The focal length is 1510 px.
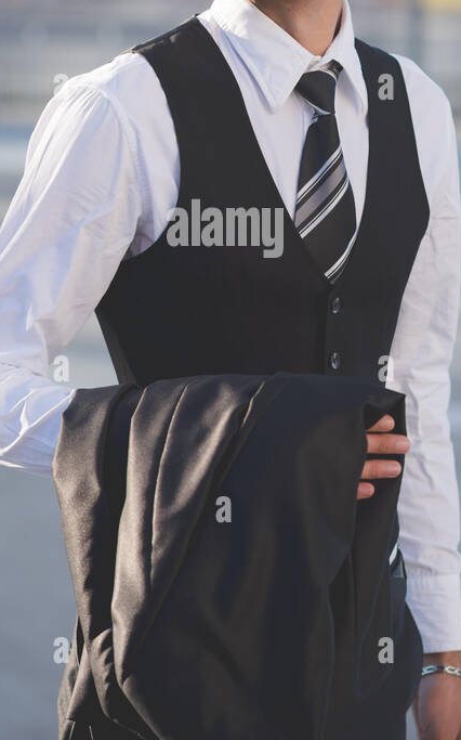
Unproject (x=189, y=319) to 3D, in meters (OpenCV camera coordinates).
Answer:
(-0.05, -0.06, 1.86)

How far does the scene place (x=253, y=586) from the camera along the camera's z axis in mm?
1646

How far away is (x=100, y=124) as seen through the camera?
1.81 m

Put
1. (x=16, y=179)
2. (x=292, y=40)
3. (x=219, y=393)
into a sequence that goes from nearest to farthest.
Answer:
1. (x=219, y=393)
2. (x=292, y=40)
3. (x=16, y=179)

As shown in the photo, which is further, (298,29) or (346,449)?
(298,29)

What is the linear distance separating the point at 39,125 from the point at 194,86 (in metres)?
0.22

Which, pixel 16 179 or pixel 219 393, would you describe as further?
pixel 16 179

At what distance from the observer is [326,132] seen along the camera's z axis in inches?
77.2

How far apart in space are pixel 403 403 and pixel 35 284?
463 millimetres

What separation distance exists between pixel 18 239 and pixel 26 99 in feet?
88.1

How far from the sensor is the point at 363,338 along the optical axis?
1991mm

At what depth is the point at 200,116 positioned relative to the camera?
1.87 metres

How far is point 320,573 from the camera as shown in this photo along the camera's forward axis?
65.2 inches

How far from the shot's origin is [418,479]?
221 centimetres

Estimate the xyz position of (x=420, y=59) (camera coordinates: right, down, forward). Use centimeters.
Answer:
(289, -473, 2275)

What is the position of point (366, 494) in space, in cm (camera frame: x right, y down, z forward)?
(15, 14, 171)

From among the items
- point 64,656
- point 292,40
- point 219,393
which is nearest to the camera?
point 219,393

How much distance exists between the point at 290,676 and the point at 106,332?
0.53 meters

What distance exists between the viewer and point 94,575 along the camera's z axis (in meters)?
1.71

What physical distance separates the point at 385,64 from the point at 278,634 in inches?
34.0

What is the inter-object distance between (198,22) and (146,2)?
55444 millimetres

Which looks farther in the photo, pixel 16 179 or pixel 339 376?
pixel 16 179

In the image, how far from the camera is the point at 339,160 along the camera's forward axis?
1956 millimetres
